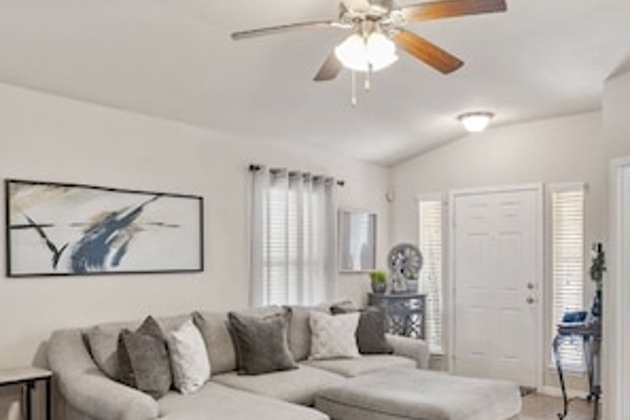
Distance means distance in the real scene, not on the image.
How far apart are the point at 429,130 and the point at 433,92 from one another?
3.48 feet

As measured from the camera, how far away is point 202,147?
4801mm

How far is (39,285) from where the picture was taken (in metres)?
3.79

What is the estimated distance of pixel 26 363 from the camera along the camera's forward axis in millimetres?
3677

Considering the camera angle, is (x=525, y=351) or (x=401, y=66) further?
(x=525, y=351)

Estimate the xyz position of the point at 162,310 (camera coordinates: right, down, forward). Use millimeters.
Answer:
(-1166, 787, 4425)

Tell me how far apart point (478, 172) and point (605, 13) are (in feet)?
9.07

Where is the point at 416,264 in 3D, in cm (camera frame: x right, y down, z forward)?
(107, 59, 607)

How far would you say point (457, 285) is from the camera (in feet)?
20.1

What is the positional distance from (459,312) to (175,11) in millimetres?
4224

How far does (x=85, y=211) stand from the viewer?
4038mm

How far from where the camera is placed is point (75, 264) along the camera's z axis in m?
3.97

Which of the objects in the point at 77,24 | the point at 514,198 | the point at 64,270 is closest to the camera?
the point at 77,24

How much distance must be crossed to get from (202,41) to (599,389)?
396cm

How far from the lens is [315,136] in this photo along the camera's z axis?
5399 mm

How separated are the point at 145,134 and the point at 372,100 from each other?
1785 millimetres

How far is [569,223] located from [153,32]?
13.1ft

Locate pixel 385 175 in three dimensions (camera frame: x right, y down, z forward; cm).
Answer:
(79, -36, 668)

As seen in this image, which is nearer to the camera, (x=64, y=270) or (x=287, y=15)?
(x=287, y=15)

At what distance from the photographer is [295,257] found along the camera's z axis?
5.39 metres

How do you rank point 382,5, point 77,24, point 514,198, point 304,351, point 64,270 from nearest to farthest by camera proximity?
point 382,5, point 77,24, point 64,270, point 304,351, point 514,198

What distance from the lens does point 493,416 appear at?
138 inches

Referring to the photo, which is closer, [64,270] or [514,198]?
[64,270]
